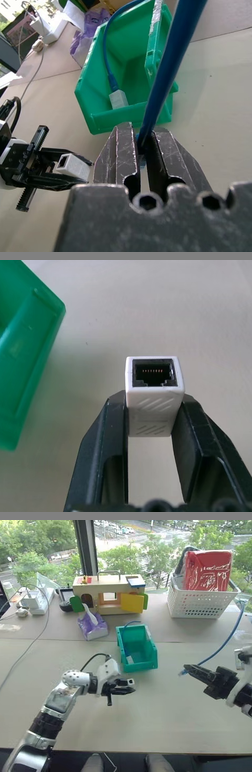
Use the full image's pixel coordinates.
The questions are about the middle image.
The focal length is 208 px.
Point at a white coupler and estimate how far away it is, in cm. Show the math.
Position in the image: (153, 394)
Edges: (126, 396), (183, 396)
Span in the image = 183 − 126 = 57 px
Actual span ≈ 2.0 cm
Distance from the camera = focal length × actual span ÷ span in the image = 208 × 2.0 ÷ 57 = 7.3 cm
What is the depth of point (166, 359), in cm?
7.8
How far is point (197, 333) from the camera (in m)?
0.202
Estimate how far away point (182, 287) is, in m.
0.263
